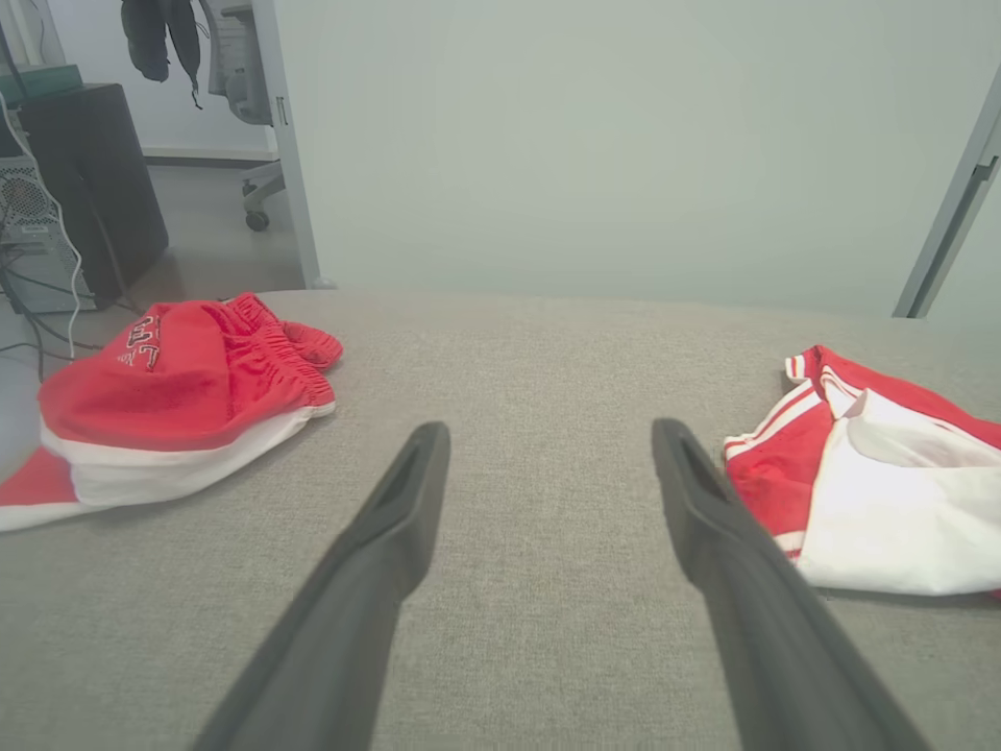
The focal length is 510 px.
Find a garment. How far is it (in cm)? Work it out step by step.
Location: (205, 387)
Edge pixels: (95, 356), (182, 496)
Apparent span = sqrt((182 - 95)^2 + (496 - 356)^2) = 165 px
Physical span: about 8.3 cm
Distance from the camera = focal length * physical span / apparent span = 510 * 8.3 / 165 = 25.7 cm
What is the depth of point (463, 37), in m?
0.651
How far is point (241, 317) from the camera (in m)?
0.360
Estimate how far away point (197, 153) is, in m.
2.533
